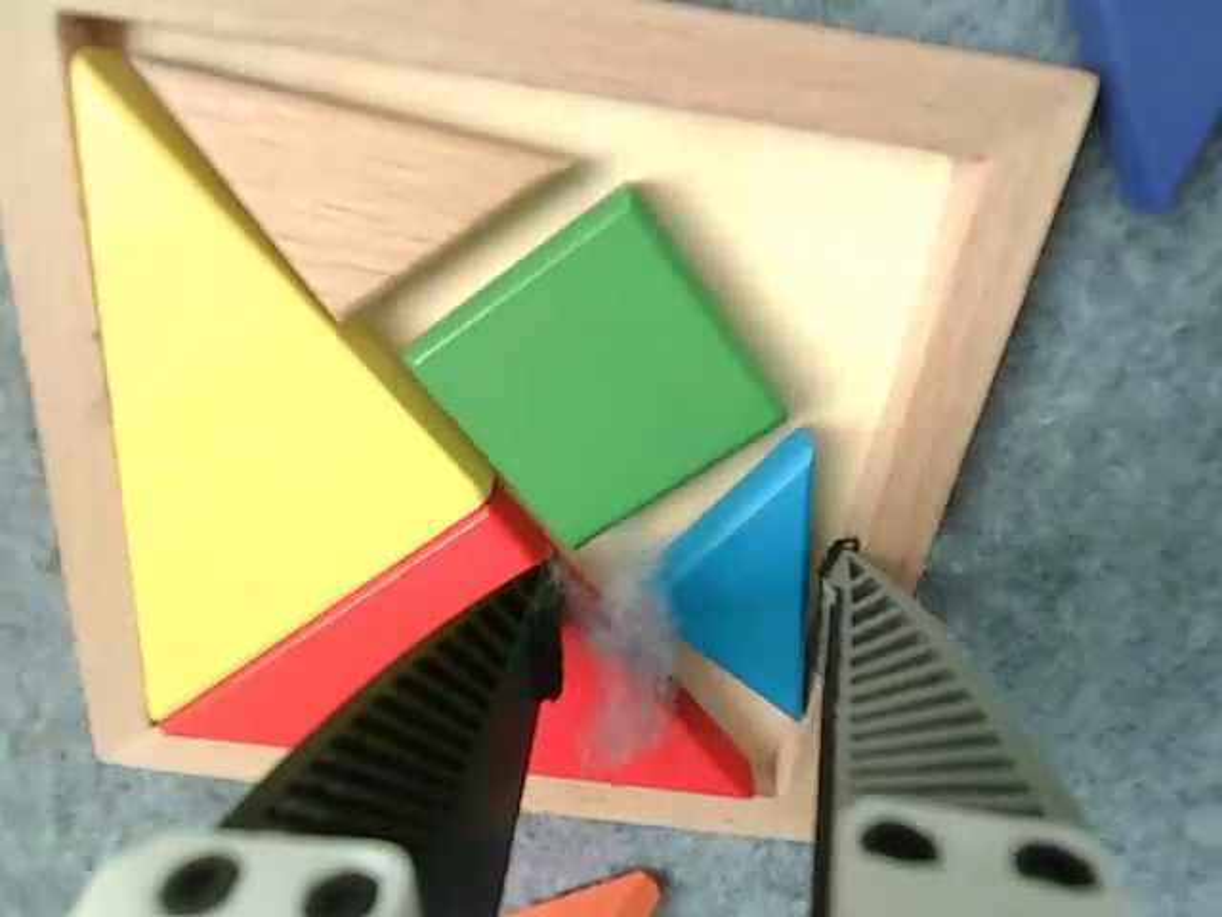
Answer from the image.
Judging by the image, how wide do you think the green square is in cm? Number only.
3.6

